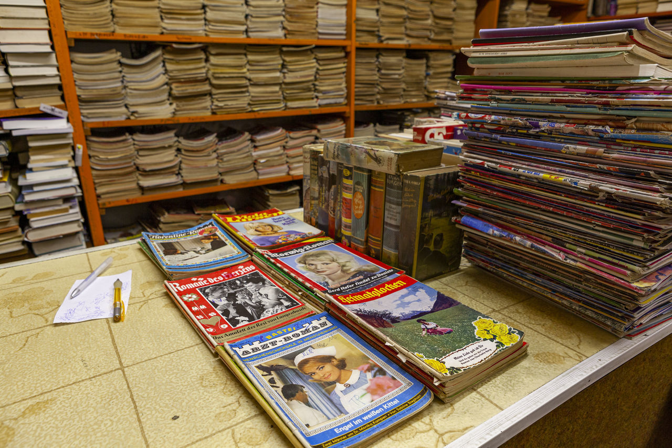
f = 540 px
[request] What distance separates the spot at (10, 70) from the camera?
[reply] 150.6 cm
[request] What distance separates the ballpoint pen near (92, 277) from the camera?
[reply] 94.3 cm
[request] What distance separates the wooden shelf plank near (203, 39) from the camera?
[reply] 184.0 cm
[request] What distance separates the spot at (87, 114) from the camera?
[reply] 172.9 cm
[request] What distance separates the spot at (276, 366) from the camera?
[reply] 68.2 cm
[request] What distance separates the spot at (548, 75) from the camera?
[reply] 77.8 cm
